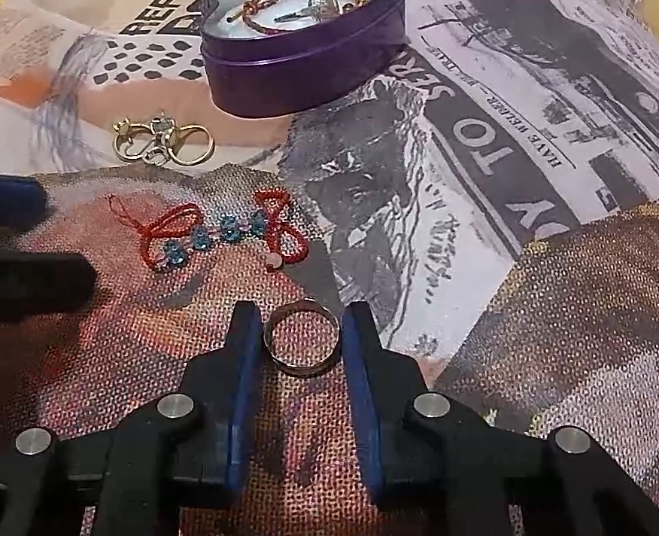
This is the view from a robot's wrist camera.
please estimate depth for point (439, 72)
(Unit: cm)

It's about 19.0 centimetres away.

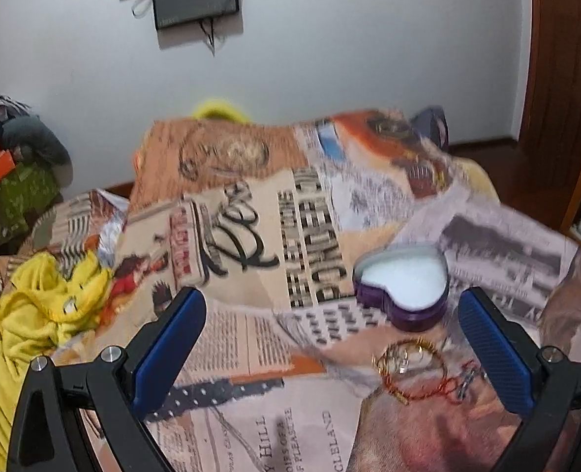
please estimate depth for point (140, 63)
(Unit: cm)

It's about 116.1 centimetres away.

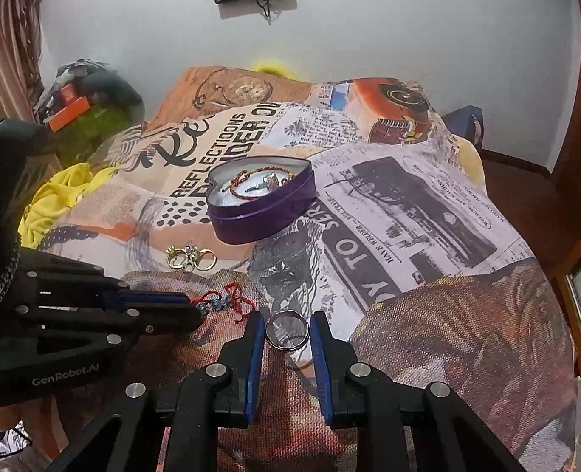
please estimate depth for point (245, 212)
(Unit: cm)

It's about 19.2 centimetres away.

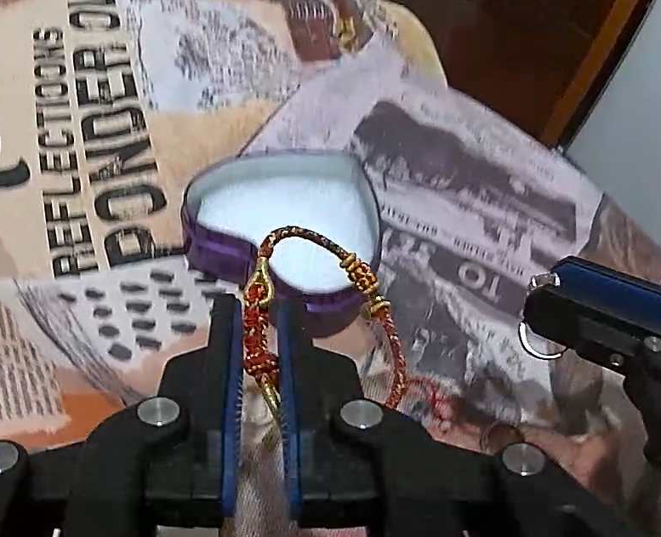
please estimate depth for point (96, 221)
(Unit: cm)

It's about 26.1 centimetres away.

